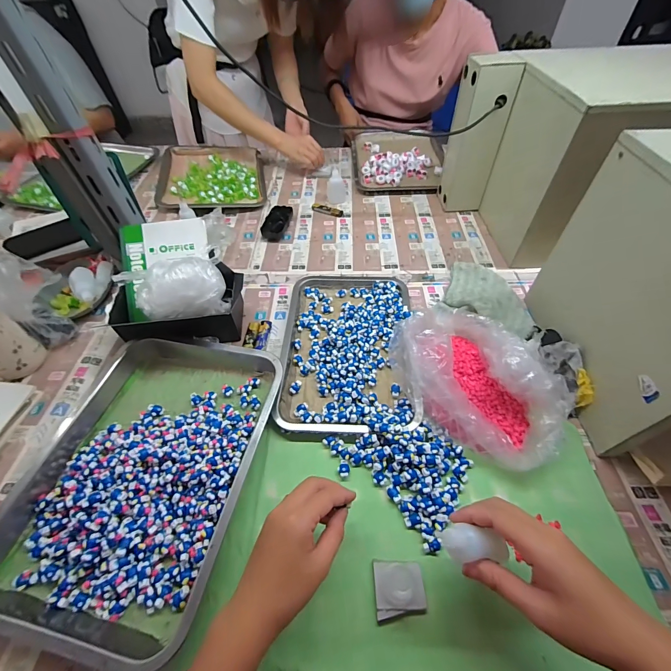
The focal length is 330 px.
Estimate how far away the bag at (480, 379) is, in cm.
44.4
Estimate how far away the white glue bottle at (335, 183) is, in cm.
80.6
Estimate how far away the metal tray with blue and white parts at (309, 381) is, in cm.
53.3
